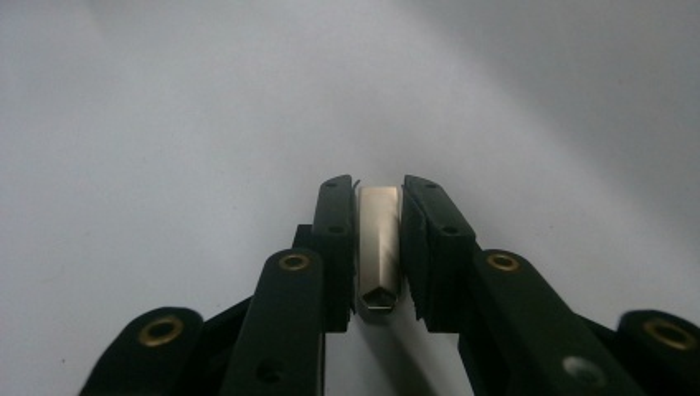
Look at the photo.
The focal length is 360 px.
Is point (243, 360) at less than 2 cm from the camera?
Nope

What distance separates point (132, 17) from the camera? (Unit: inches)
6.2 in

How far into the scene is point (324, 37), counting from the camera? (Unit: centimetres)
14.9 cm

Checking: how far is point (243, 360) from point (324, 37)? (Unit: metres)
0.134 m

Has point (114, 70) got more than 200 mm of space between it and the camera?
Nope

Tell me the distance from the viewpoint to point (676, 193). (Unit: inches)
4.3 in

